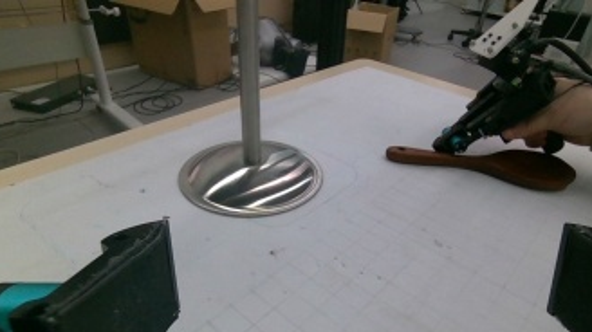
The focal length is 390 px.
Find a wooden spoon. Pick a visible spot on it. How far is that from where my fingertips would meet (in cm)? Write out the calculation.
Where the fingertips would meet: at (359, 238), depth ≈ 11.2 cm
Wooden spoon: at (535, 170), depth ≈ 44.3 cm
Ahead = object depth − fingertip depth = 44.3 − 11.2 = 33.1 cm
Right of the fingertips ≈ 23.3 cm
Down from the fingertips ≈ -5.7 cm
Straight-line distance = √(ahead² + right² + down²) = √(33.1² + 23.3² + (-5.7)²) = 40.9 cm
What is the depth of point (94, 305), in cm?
6.3
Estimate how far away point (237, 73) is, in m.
2.295
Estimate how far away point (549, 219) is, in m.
0.393
